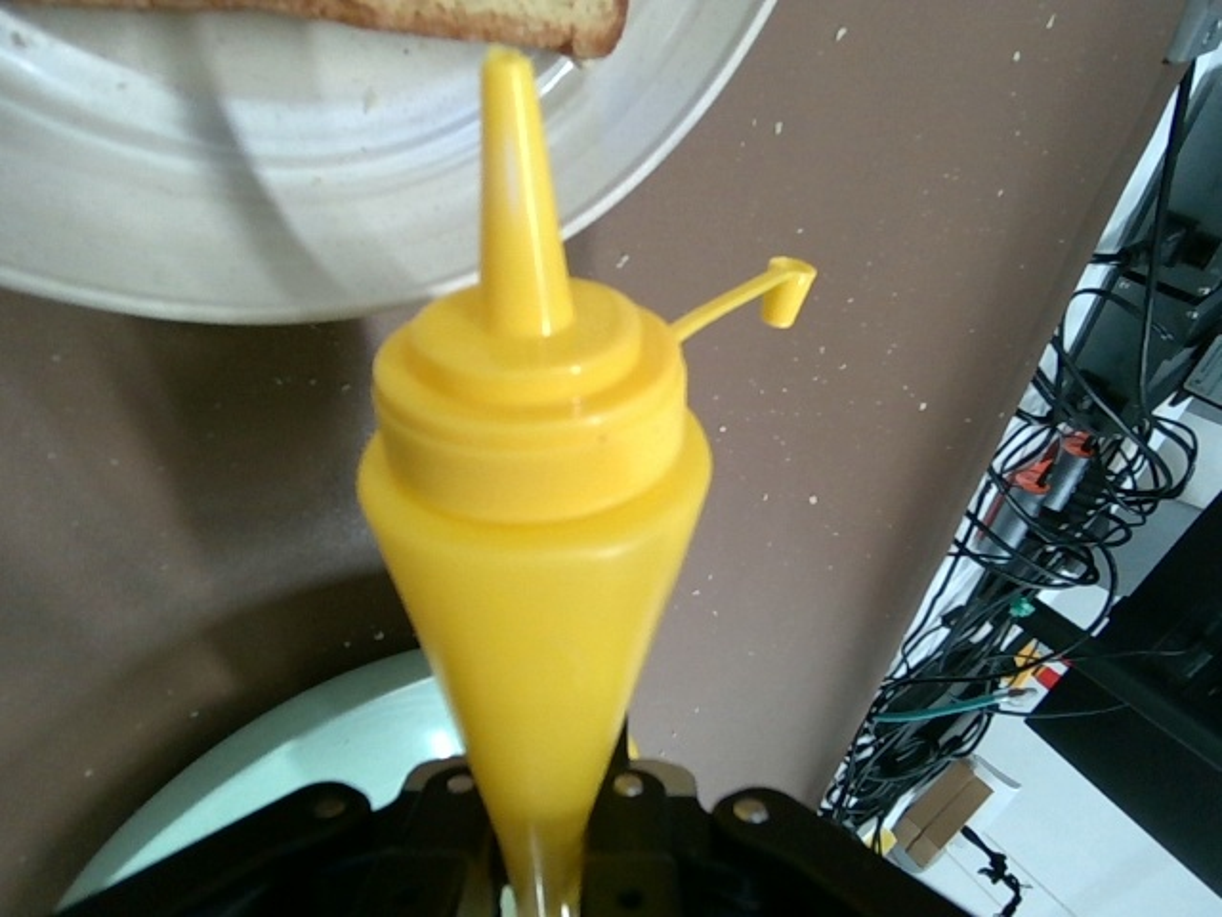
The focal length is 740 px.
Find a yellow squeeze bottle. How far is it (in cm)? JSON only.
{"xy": [531, 486], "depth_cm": 7.7}
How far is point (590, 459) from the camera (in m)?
0.08
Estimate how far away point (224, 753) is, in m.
0.19
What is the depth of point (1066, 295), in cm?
45.6
